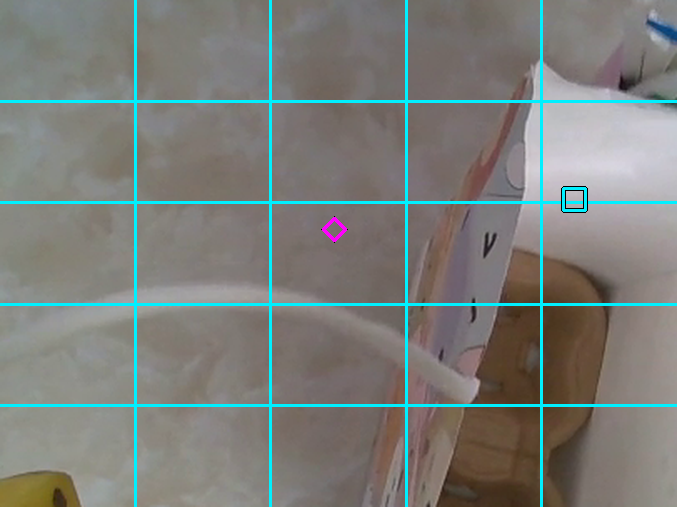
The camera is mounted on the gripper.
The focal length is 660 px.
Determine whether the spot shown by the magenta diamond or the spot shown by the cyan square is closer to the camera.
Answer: The spot shown by the cyan square.
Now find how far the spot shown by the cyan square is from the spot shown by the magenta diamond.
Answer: Approx. 7.1 in.
